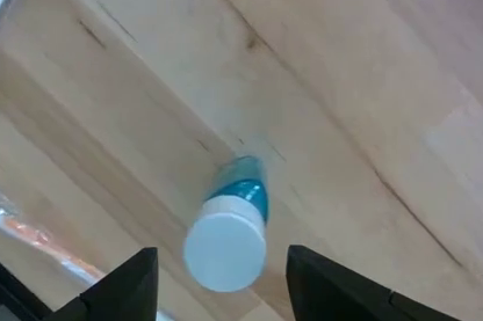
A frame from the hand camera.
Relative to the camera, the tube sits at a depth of 9.8 centimeters.
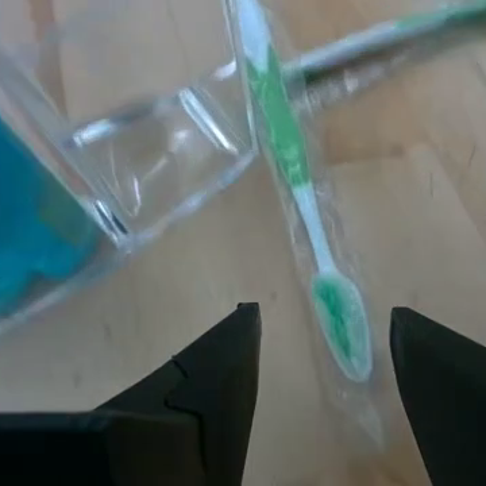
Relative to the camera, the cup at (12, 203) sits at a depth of 11.1 centimeters.
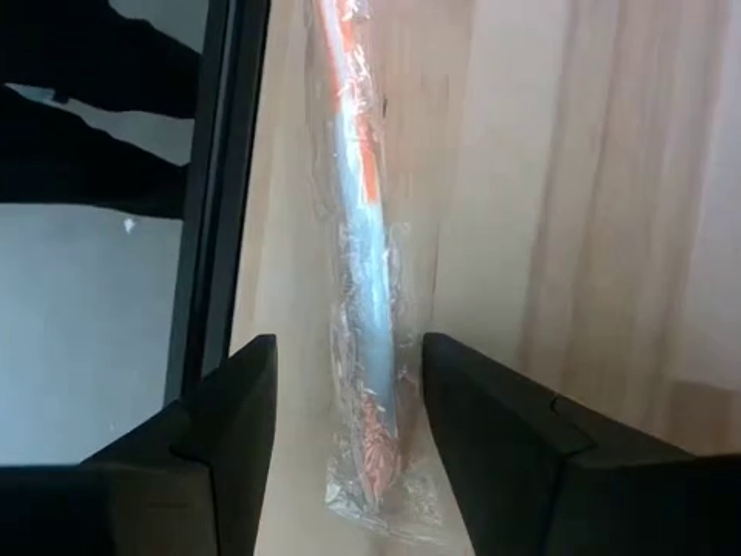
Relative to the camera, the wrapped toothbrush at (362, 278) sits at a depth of 10.8 centimeters.
